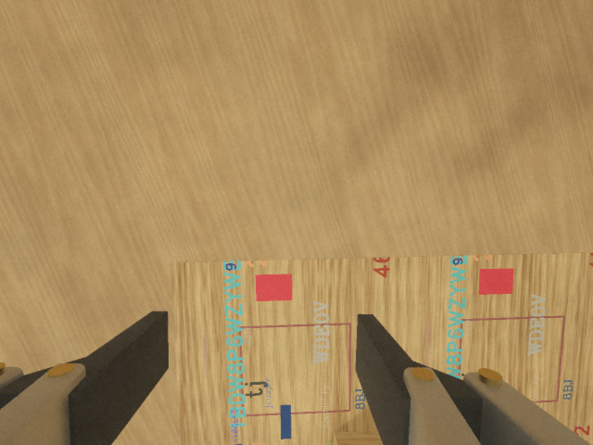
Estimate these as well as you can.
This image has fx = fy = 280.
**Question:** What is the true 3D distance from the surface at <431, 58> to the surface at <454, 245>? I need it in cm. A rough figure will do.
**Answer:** 12 centimeters

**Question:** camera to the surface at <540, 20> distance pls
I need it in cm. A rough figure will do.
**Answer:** 17 centimeters

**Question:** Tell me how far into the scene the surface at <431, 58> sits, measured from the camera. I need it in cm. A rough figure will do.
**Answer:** 17 centimeters

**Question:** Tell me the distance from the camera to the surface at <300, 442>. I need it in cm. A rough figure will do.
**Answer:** 20 centimeters

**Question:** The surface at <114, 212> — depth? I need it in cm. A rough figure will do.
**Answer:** 17 centimeters

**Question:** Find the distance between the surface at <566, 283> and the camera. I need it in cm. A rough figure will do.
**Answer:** 19 centimeters

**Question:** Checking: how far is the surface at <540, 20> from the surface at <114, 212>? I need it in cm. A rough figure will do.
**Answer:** 29 centimeters

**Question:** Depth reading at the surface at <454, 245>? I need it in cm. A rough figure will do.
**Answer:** 19 centimeters

